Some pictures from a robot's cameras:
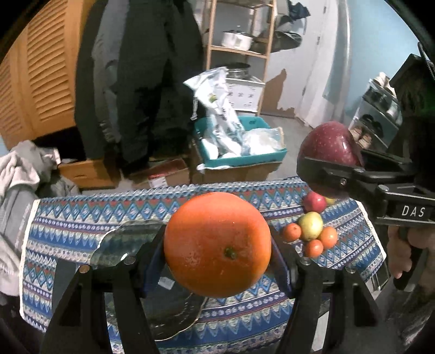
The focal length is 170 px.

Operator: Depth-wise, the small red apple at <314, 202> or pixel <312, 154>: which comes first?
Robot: pixel <312, 154>
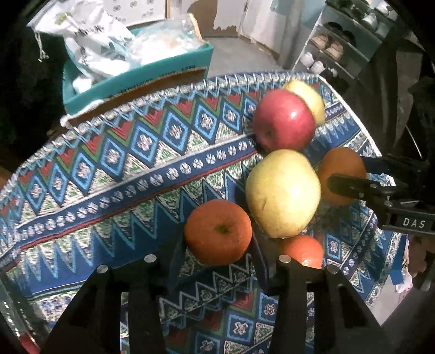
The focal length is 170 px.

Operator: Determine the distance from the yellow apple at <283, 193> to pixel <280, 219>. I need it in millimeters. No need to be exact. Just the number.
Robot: 20
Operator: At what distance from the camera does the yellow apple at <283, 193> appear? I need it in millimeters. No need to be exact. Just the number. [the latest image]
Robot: 112
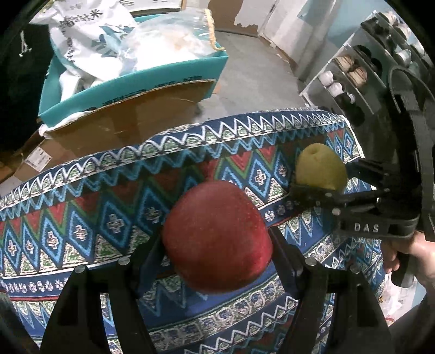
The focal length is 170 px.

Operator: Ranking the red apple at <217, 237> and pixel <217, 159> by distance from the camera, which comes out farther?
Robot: pixel <217, 159>
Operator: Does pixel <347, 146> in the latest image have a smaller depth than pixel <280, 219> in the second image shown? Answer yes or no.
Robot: No.
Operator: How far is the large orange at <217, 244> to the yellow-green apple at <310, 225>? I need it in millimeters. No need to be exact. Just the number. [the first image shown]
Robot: 365
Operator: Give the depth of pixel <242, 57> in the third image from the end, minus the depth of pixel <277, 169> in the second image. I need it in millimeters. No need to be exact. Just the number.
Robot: 677
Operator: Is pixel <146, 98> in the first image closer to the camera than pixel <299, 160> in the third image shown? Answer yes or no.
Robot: No.
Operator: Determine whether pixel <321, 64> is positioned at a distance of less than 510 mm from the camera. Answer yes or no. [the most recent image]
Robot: No.
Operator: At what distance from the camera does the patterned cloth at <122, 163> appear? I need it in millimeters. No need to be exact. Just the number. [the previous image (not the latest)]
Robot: 144
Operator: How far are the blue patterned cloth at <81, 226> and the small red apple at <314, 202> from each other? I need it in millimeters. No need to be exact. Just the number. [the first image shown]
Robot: 612
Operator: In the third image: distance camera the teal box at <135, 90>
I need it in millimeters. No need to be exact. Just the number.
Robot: 210
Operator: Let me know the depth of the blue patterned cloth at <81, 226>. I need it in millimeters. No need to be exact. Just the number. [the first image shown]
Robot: 308
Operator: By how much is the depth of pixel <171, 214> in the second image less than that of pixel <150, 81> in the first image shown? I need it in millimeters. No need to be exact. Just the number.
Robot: 256
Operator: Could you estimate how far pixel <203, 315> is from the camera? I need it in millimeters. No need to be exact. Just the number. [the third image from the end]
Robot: 236
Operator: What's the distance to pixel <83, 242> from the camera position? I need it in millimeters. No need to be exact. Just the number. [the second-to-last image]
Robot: 107
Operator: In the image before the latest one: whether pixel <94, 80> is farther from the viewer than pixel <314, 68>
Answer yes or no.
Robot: No.
